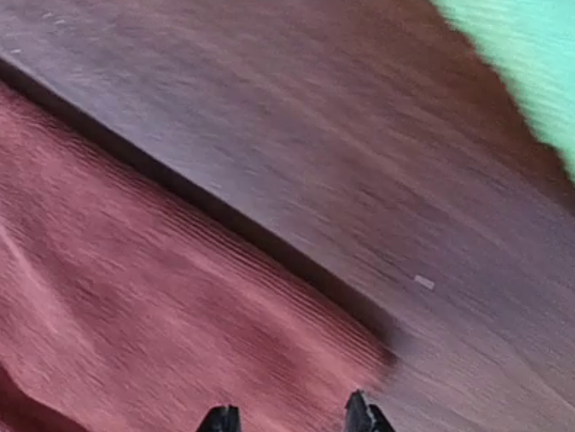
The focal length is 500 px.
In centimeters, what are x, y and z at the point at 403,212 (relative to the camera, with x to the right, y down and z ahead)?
(3.4, -0.1, 14.3)

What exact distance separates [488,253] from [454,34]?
0.066 metres

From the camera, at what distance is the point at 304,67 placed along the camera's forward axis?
0.136 m

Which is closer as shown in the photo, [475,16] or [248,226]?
[475,16]

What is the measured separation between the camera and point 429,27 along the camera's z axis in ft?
0.429

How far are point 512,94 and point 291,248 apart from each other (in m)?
0.081

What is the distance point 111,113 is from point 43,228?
0.155 feet

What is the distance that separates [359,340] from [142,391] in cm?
7.8

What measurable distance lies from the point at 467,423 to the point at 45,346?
0.153 m

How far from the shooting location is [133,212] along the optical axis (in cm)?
14.8

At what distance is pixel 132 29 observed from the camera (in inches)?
5.43

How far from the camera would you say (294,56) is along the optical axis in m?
0.136

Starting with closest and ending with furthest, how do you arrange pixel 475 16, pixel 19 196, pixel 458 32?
pixel 475 16
pixel 458 32
pixel 19 196

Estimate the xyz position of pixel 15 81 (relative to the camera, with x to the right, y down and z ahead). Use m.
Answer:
(-0.092, -0.043, 0.145)

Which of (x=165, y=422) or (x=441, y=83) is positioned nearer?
(x=441, y=83)

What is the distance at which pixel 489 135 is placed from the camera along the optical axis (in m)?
0.136

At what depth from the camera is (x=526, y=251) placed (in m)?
0.142

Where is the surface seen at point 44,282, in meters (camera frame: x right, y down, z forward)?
(-0.085, 0.025, 0.159)

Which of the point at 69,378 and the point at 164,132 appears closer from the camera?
the point at 164,132

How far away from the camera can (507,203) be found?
5.49 inches

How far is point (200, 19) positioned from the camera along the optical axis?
0.136 metres

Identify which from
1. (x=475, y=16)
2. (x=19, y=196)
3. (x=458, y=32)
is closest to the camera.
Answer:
(x=475, y=16)

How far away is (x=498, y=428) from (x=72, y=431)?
0.158 metres
